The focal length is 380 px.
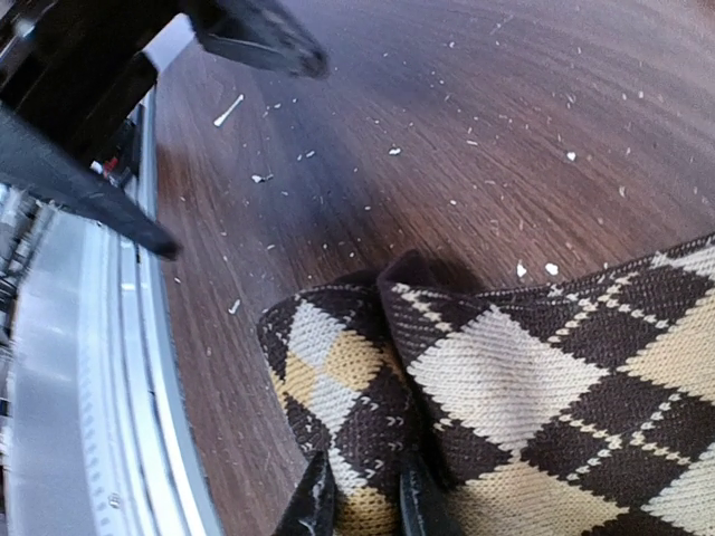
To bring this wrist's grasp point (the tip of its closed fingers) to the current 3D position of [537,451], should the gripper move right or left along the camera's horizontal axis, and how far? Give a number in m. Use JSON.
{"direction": "right", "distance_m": 0.040}

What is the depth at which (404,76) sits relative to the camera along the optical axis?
17.0 cm

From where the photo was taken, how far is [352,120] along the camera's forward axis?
0.177m

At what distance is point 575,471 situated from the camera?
0.073 meters

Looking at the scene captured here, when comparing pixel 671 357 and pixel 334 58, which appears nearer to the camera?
pixel 671 357

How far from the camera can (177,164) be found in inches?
10.88

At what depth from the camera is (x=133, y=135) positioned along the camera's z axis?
373 millimetres

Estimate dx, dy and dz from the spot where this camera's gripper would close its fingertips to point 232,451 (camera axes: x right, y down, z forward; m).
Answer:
(-0.057, 0.024, 0.049)

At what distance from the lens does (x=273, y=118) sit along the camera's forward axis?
0.218 m

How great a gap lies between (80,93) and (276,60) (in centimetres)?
7.5

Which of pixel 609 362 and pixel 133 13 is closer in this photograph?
pixel 609 362

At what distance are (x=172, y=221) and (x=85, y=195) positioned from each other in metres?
0.174

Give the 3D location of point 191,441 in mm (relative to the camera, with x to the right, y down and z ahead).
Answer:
(-82, 85, 156)

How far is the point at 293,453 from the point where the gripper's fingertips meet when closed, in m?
0.046

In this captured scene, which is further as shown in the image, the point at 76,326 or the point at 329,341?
the point at 76,326

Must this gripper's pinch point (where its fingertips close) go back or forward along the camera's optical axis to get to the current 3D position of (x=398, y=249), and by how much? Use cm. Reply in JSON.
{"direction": "forward", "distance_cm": 4.3}

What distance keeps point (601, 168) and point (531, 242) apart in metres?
0.036

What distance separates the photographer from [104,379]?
22.2 centimetres

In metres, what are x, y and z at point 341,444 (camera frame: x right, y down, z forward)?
(-0.005, 0.040, 0.077)

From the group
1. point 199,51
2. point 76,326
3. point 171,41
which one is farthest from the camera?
point 171,41

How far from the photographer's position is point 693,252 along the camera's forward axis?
72 mm

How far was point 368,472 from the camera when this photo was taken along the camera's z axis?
72 millimetres

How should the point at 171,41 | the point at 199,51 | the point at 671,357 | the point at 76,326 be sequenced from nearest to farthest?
the point at 671,357 < the point at 76,326 < the point at 199,51 < the point at 171,41

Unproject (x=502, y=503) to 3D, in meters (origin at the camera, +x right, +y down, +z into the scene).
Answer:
(0.032, 0.055, 0.072)

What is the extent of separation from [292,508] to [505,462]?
0.048 m

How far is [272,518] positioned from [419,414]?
86 mm

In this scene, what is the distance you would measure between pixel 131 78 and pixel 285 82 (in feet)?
0.426
